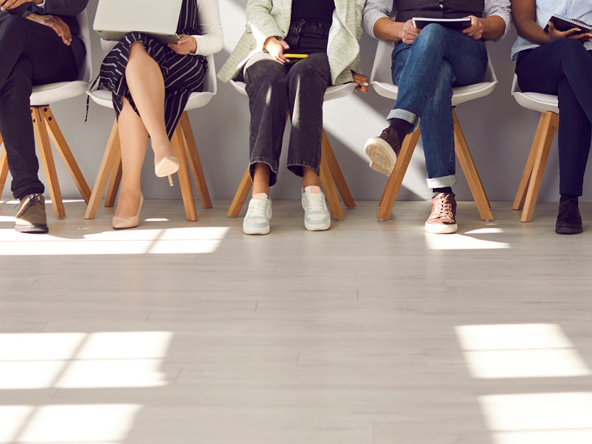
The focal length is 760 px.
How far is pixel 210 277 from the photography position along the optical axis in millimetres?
2191

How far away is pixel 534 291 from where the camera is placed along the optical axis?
6.57 feet

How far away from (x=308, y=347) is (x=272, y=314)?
10.0 inches

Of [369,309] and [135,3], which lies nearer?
[369,309]

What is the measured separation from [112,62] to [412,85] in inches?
44.4

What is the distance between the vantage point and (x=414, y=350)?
1590 mm

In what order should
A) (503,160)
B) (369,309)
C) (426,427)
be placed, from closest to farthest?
1. (426,427)
2. (369,309)
3. (503,160)

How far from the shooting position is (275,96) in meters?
2.82

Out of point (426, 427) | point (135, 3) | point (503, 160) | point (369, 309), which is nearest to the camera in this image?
point (426, 427)

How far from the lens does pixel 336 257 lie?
2.41 m

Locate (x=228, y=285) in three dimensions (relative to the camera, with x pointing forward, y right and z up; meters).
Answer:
(2.10, -0.19, -0.17)

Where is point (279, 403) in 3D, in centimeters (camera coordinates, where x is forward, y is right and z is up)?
(135, -3, -32)

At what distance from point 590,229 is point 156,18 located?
1799 millimetres

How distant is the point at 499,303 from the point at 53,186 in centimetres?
198

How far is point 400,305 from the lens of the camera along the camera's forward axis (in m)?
1.90

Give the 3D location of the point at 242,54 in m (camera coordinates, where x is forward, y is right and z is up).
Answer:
(3.07, -0.22, 0.68)

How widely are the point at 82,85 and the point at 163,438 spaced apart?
2.19m

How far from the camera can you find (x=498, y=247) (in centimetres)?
252

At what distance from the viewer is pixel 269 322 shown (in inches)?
70.2

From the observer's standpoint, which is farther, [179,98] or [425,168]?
[425,168]

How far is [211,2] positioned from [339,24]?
534 mm

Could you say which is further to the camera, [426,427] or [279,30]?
[279,30]

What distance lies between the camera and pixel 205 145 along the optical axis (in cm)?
358
